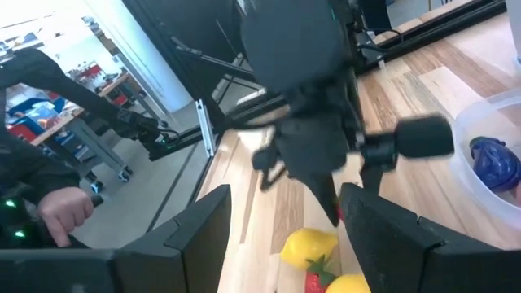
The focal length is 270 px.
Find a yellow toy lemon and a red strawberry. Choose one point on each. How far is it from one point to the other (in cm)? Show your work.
Yellow toy lemon: at (310, 244), depth ~ 27.7 cm
Red strawberry: at (321, 277), depth ~ 25.2 cm
Offset in the image plane ~ 2.4 cm
Depth offset = 27.7 - 25.2 = 2.5 cm
Distance = sqrt(offset in the image plane**2 + depth offset**2) = sqrt(2.4**2 + 2.5**2) = 3.5 cm
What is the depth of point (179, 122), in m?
4.02
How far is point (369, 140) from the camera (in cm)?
23.6
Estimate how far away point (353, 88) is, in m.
0.24
